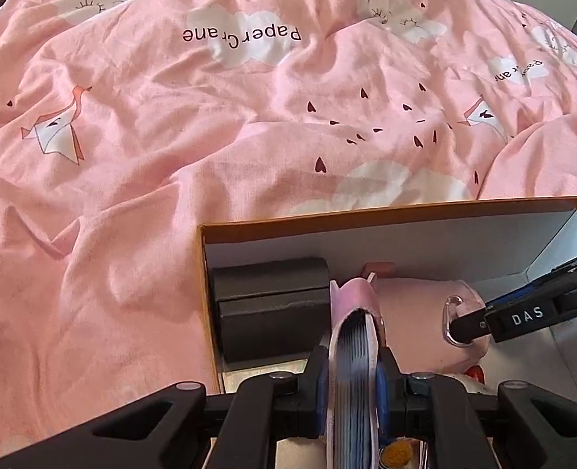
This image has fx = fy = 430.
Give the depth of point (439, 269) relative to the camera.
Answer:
328 mm
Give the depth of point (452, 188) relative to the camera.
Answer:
424 mm
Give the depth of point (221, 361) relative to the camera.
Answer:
280 mm
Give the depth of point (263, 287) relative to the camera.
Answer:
257 mm
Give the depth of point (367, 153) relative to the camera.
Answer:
391 mm
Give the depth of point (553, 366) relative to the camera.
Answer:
311 mm
